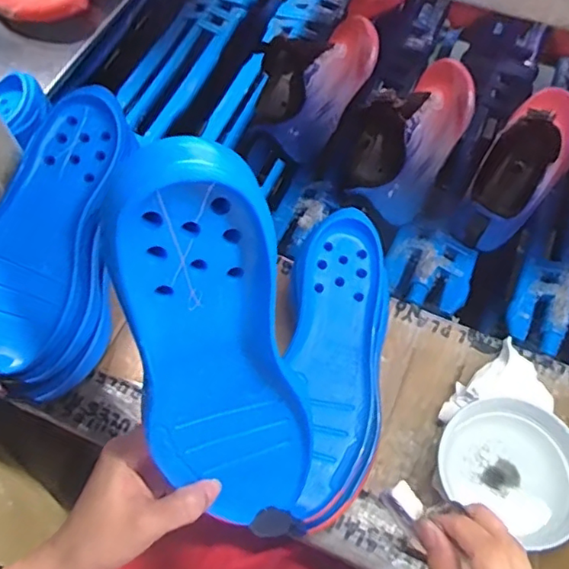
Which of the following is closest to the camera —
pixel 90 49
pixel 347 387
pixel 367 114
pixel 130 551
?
pixel 130 551

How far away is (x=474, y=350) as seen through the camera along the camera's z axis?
0.532 meters

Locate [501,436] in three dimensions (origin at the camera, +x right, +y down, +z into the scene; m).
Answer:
(0.178, 0.125, 0.463)

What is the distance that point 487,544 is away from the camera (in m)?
0.302

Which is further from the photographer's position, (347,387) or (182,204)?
(347,387)

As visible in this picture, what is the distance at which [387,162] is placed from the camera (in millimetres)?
624

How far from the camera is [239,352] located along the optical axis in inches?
12.44

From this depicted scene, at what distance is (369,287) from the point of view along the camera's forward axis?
1.634 feet

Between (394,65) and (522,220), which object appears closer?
(522,220)

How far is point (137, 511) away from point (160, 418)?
0.065 meters

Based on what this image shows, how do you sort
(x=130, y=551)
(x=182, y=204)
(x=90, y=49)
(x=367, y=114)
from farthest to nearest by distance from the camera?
(x=90, y=49) > (x=367, y=114) > (x=130, y=551) > (x=182, y=204)

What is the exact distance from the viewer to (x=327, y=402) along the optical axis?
466 mm

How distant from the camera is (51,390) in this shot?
49.9 centimetres

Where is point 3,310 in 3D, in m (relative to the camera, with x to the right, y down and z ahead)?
(-0.246, 0.023, 0.495)

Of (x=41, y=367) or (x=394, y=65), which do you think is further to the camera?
(x=394, y=65)

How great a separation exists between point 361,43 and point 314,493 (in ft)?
1.830

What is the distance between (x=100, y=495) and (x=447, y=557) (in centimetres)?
20.6

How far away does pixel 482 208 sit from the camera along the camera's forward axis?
567 millimetres

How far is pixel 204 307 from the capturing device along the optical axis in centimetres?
29.4

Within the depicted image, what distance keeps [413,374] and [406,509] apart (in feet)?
0.614

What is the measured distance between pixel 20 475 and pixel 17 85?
0.412 m

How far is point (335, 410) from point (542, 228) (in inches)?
14.44

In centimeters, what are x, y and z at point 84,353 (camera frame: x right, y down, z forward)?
(-18.1, 6.3, 51.3)
